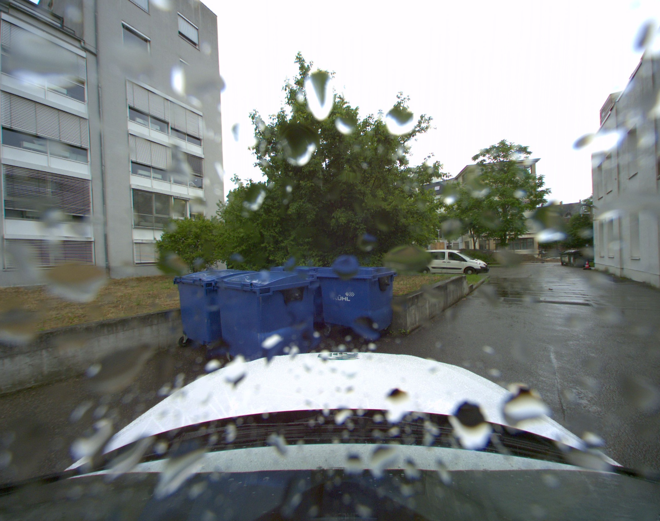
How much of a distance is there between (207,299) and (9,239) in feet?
44.6

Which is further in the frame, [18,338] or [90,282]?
[90,282]

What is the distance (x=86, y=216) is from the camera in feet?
40.9

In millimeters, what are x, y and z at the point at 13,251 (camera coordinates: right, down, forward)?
(-13625, -306, 10467)

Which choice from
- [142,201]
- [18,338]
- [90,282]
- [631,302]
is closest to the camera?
[18,338]

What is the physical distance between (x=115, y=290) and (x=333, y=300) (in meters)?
7.99

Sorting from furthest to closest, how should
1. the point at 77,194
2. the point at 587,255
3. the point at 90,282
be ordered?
the point at 587,255 → the point at 77,194 → the point at 90,282

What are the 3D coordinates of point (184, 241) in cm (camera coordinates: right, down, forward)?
(-724, -84, 1190)

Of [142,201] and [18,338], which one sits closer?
[18,338]

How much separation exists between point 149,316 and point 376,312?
378 centimetres

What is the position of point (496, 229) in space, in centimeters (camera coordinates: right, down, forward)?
(2170, -399, 3314)

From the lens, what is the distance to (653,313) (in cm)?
582

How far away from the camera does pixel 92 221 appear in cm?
1273

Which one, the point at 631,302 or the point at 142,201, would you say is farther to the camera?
the point at 142,201

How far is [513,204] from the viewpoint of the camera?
27.0 metres

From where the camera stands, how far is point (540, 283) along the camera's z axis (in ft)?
38.2

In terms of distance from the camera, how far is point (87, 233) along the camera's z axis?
494 inches

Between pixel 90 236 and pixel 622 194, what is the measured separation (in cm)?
2678

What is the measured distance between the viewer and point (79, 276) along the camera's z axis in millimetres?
12225

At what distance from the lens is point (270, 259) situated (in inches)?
323

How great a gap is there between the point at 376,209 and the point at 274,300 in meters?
6.07

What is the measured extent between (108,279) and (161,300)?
9.37 meters

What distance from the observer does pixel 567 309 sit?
257 inches
